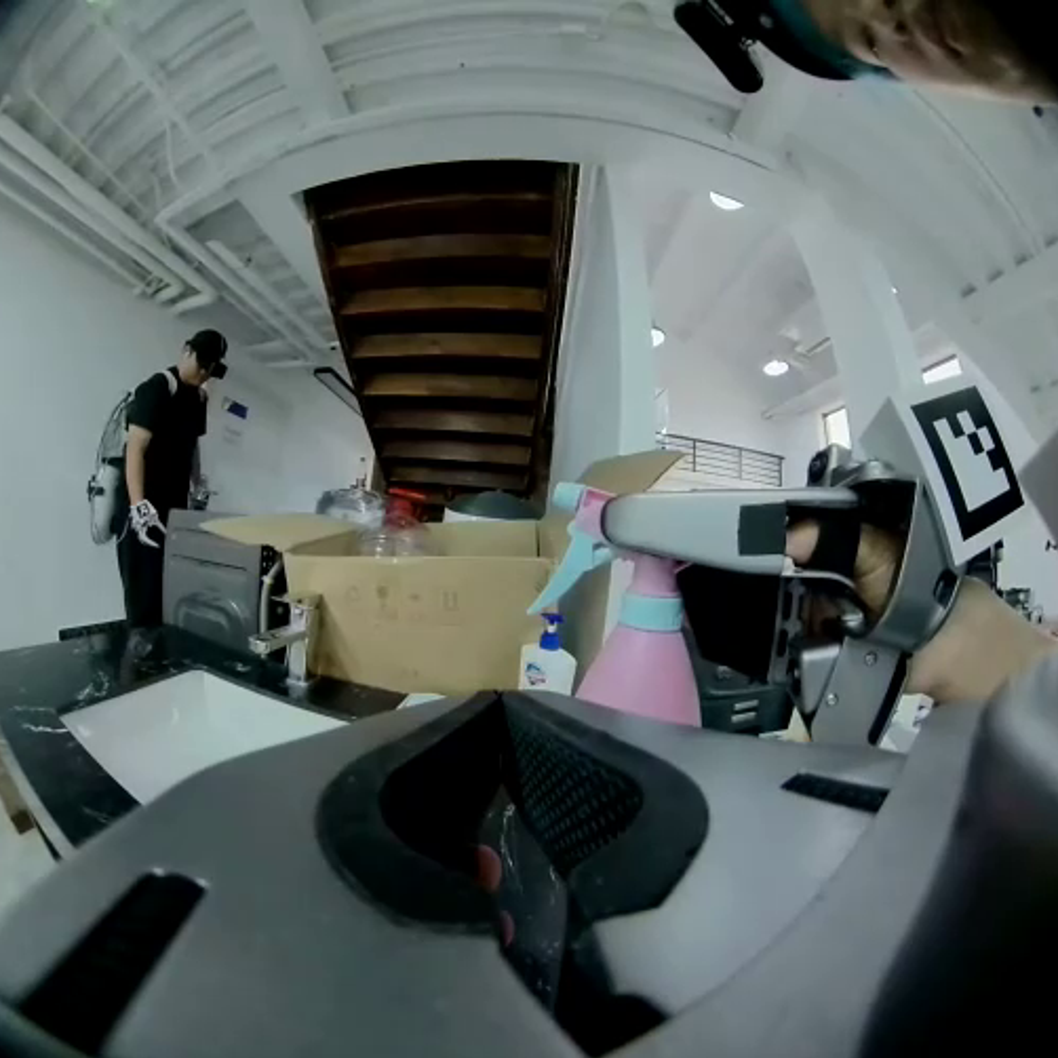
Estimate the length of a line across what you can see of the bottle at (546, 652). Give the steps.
True size ≈ 7.6 cm
Edges: (521, 649), (571, 655)
Size in the image = √((571 − 521)² + (655 − 649)²) = 50 px
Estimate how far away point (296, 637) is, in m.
0.486
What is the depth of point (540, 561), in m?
0.483
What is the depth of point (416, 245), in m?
1.235
